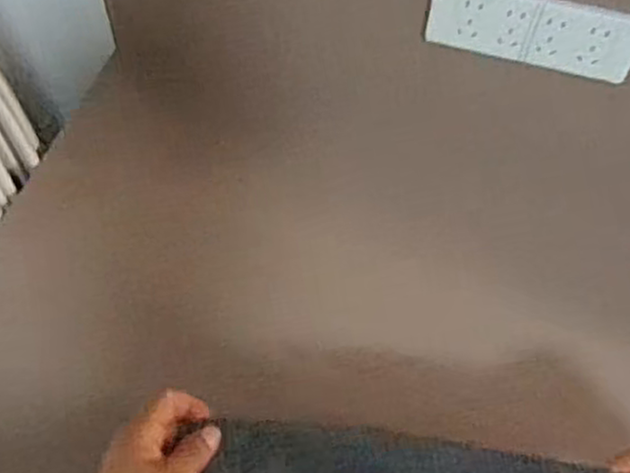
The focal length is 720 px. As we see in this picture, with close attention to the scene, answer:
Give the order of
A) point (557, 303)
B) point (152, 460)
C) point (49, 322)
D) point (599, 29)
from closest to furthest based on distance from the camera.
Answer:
point (152, 460) → point (599, 29) → point (49, 322) → point (557, 303)

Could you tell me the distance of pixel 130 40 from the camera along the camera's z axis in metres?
0.80

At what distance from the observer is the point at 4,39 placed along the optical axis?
96.8 cm

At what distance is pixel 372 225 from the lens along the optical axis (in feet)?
2.79

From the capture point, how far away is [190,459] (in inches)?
19.05

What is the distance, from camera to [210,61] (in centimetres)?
79.9

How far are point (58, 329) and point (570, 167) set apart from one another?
0.58 meters

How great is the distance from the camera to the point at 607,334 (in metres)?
0.79

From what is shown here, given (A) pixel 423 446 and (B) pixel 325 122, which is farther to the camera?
(B) pixel 325 122

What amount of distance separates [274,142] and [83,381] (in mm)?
335

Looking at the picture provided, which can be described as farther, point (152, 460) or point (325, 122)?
point (325, 122)

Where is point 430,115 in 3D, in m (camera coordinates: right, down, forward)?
(0.133, -0.139, 0.831)

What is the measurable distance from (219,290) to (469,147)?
0.33 m

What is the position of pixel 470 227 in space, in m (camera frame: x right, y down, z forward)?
(0.179, -0.011, 0.834)

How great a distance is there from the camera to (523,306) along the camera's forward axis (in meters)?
0.82

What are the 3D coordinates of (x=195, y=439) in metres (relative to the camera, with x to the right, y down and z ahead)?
(-0.081, 0.138, 0.492)

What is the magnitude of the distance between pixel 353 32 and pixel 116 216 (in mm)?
337

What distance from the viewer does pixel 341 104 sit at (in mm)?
833

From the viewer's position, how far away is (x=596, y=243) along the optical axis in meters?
0.80

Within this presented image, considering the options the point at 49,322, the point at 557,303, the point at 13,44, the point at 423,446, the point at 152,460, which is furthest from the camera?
the point at 13,44

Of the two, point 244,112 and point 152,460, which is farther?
point 244,112

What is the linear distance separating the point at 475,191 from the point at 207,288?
0.33 meters

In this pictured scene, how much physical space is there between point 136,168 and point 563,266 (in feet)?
1.61
